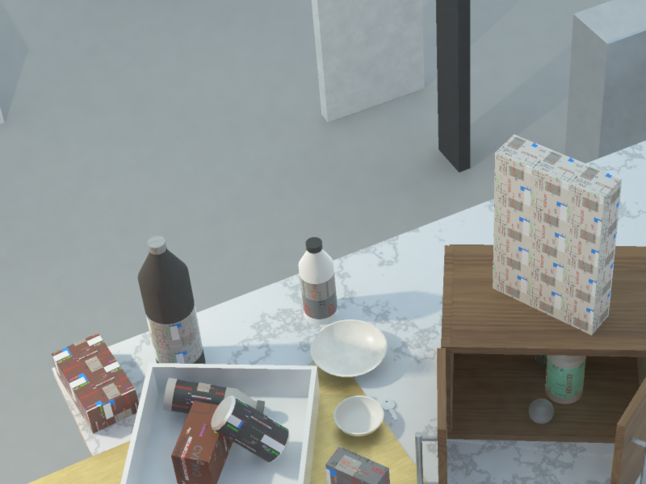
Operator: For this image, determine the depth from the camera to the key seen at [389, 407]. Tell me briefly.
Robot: 2.5 m.
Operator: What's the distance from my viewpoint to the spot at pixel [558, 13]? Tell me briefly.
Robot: 4.9 m, roughly.
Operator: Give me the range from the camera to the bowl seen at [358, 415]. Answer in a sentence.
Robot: I'd estimate 2.5 m.
